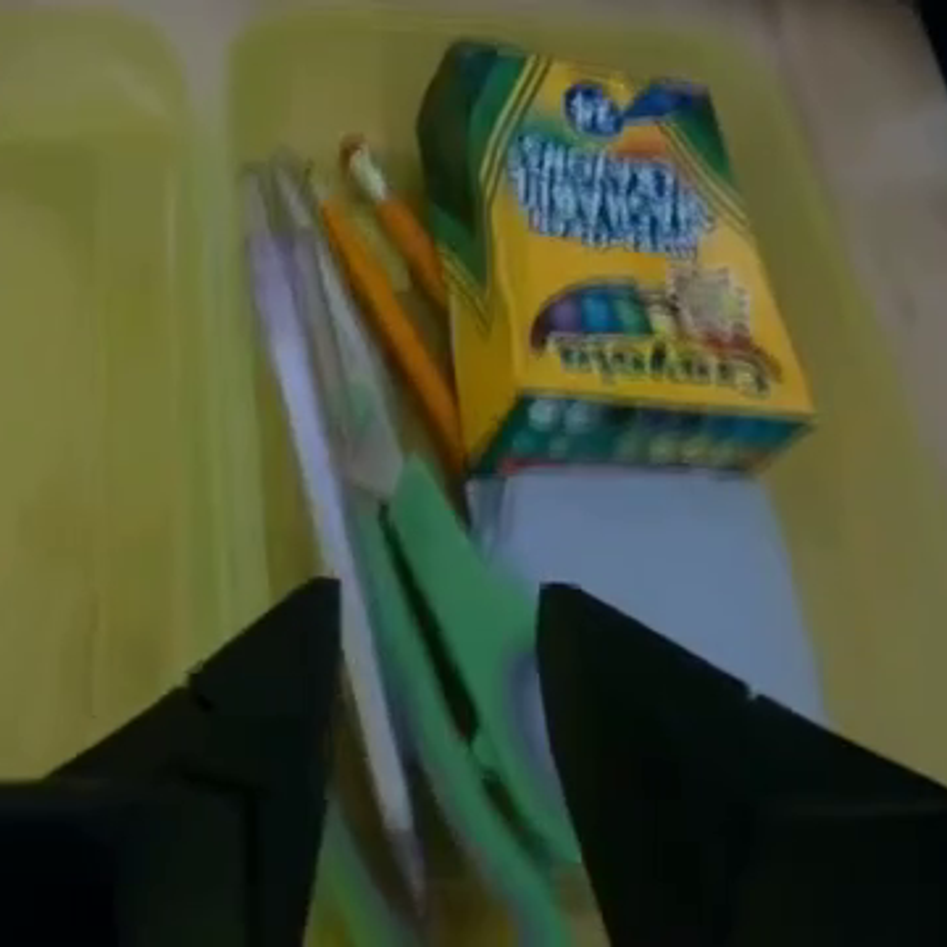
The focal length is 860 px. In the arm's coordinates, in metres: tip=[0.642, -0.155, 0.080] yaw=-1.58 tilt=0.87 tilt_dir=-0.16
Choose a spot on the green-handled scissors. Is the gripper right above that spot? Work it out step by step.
Green-handled scissors: pixel (451, 632)
Where the gripper would land: (389, 719)
Offset right in the image ≈ 0.012 m
Offset up in the image ≈ 0.016 m
Image right, in the arm's axes = (cos(yaw), sin(yaw)) = (cos(-1.58), sin(-1.58)) = (-0.009, -1.000)
Image up, in the arm's axes = (-sin(yaw), cos(yaw)) = (1.000, -0.009)
Move = offset right × image right + offset up × image up = 0.012 × (-0.009, -1.000) + 0.016 × (1.000, -0.009) = (0.016, -0.012) m
Goal = tip + move = (0.642, -0.155) + (0.016, -0.012) = (0.658, -0.167) m
Length of the move = √(0.016² + (-0.012)²) = 0.02000 m
Lined up (within 0.02 m)? 0.02000 ≥ 0.02, so no
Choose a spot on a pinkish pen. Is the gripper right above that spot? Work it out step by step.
Pinkish pen: pixel (298, 372)
Where the gripper would land: (389, 719)
Offset right in the image ≈ -0.020 m
Offset up in the image ≈ 0.069 m
Image right, in the arm's axes = (cos(yaw), sin(yaw)) = (cos(-1.58), sin(-1.58)) = (-0.009, -1.000)
Image up, in the arm's axes = (-sin(yaw), cos(yaw)) = (1.000, -0.009)
Move = offset right × image right + offset up × image up = -0.020 × (-0.009, -1.000) + 0.069 × (1.000, -0.009) = (0.069, 0.019) m
Goal = tip + move = (0.642, -0.155) + (0.069, 0.019) = (0.711, -0.136) m
Length of the move = √(0.069² + 0.019²) = 0.072 m
Lined up (within 0.02 m)? 0.072 ≥ 0.02, so no
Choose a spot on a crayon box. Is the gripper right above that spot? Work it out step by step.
Crayon box: pixel (622, 251)
Where the gripper would land: (389, 719)
Offset right in the image ≈ 0.050 m
Offset up in the image ≈ 0.099 m
Image right, in the arm's axes = (cos(yaw), sin(yaw)) = (cos(-1.58), sin(-1.58)) = (-0.009, -1.000)
Image up, in the arm's axes = (-sin(yaw), cos(yaw)) = (1.000, -0.009)
Move = offset right × image right + offset up × image up = 0.050 × (-0.009, -1.000) + 0.099 × (1.000, -0.009) = (0.099, -0.051) m
Goal = tip + move = (0.642, -0.155) + (0.099, -0.051) = (0.741, -0.206) m
Length of the move = √(0.099² + (-0.051)²) = 0.111 m
Lined up (within 0.02 m)? 0.111 ≥ 0.02, so no
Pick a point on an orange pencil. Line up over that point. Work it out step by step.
Orange pencil: pixel (388, 309)
Where the gripper would land: (389, 719)
Offset right in the image ≈ 0.000 m
Offset up in the image ≈ 0.090 m
Image right, in the arm's axes = (cos(yaw), sin(yaw)) = (cos(-1.58), sin(-1.58)) = (-0.009, -1.000)
Image up, in the arm's axes = (-sin(yaw), cos(yaw)) = (1.000, -0.009)
Move = offset right × image right + offset up × image up = 0.000 × (-0.009, -1.000) + 0.090 × (1.000, -0.009) = (0.090, -0.001) m
Goal = tip + move = (0.642, -0.155) + (0.090, -0.001) = (0.732, -0.156) m
Length of the move = √(0.090² + (-0.001)²) = 0.090 m
Lined up already (within 0.02 m)? 0.090 ≥ 0.02, so no
